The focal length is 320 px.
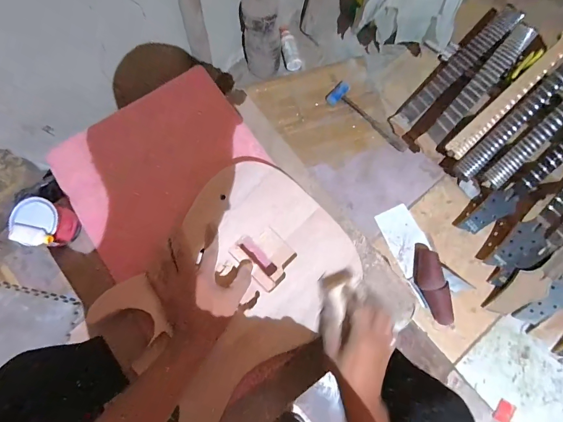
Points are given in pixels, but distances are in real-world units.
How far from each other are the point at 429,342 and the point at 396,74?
84.9 centimetres

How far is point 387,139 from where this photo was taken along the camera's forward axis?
1004 millimetres

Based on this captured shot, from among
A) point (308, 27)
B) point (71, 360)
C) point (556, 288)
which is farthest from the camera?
point (308, 27)

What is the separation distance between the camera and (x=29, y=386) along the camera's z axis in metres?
0.437

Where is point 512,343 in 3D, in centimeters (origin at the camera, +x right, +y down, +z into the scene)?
(65.5, 37.7, 90.3)

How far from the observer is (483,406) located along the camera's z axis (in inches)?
34.12

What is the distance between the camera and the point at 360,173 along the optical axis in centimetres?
99.5

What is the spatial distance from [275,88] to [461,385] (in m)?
1.023

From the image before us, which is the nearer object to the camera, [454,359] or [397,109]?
[454,359]

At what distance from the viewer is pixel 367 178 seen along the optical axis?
99.6 centimetres

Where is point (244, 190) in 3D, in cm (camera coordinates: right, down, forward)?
(-6.0, -3.4, 51.7)

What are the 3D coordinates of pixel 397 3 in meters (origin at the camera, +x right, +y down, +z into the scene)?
(0.307, -0.550, 0.842)

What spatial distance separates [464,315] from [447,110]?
0.599 m

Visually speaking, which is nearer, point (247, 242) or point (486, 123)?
point (247, 242)

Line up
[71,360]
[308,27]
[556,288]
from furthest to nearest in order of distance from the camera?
[308,27] → [556,288] → [71,360]

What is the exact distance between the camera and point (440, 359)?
89.9 cm

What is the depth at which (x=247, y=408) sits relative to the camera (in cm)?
50.7

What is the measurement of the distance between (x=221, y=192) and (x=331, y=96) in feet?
2.159

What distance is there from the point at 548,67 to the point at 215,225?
3.594 ft

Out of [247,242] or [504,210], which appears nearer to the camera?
[247,242]

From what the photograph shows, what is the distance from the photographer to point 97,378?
48.3 cm

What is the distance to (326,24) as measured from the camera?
3.473ft

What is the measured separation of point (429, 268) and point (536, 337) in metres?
0.339
